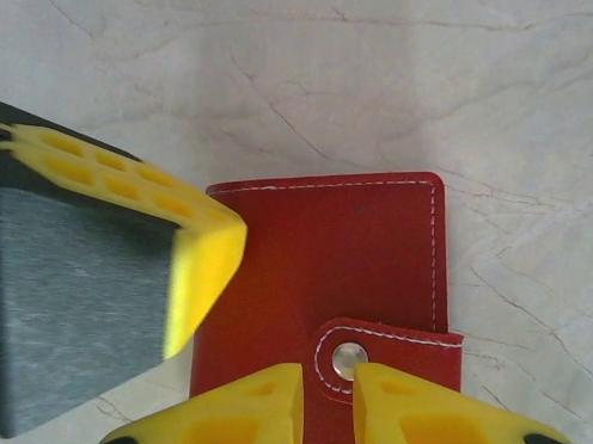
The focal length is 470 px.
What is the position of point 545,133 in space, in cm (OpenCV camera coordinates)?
(7.4, -2.6, 13.4)

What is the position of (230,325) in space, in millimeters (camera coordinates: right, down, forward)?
(-20, 31, 142)

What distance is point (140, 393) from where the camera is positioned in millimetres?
170

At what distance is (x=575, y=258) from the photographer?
0.414 feet

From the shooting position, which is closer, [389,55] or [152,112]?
[389,55]

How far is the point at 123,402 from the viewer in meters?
0.173

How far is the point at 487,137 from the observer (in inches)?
5.50

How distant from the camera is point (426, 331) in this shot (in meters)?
0.125

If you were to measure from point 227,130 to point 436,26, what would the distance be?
3.20 inches

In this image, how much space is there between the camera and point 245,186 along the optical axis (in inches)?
5.82

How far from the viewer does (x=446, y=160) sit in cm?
14.3

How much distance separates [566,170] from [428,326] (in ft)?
0.198

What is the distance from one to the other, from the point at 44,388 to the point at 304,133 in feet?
0.347

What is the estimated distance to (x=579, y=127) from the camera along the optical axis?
13.1 centimetres

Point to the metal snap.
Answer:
(350, 358)

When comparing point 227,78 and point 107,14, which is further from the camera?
point 107,14

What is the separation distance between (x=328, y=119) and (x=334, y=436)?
0.324 ft

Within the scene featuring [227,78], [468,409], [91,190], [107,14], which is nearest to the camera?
[468,409]
